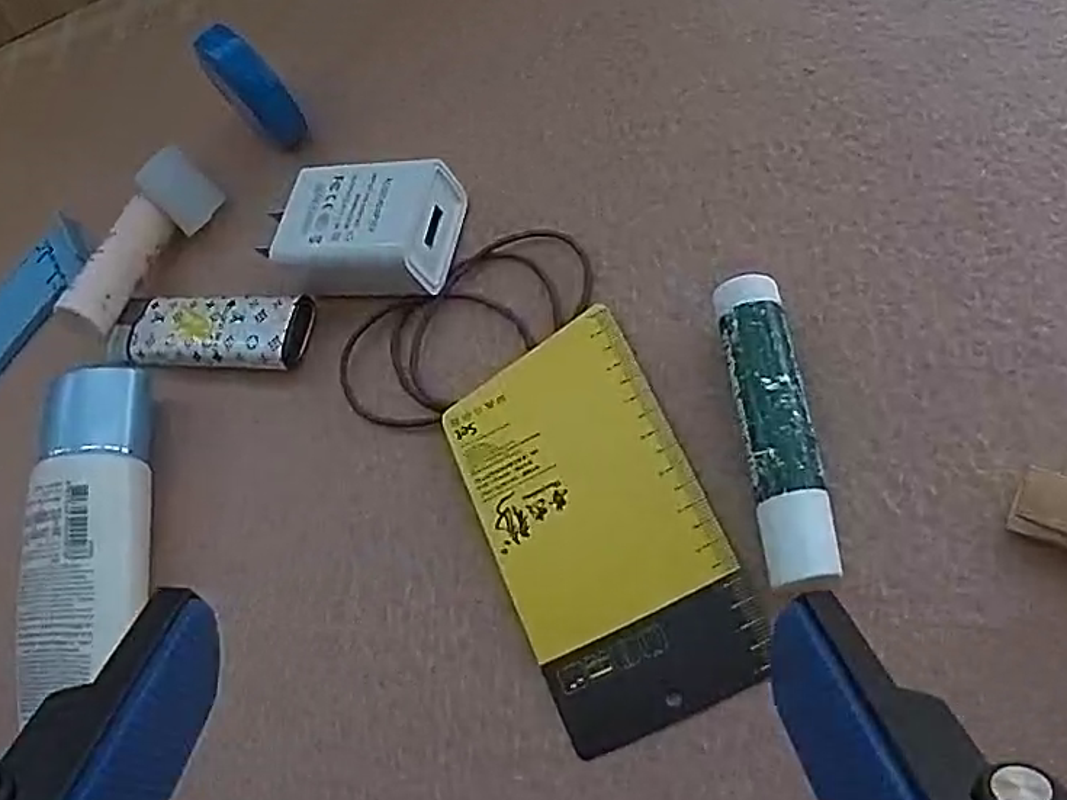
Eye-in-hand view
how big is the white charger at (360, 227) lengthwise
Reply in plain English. It's about 5.3 centimetres long.
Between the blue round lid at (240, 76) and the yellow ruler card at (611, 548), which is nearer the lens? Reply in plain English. I'd say the yellow ruler card.
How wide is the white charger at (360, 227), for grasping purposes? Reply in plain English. Just about 3.7 centimetres.
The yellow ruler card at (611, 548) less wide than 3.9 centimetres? No
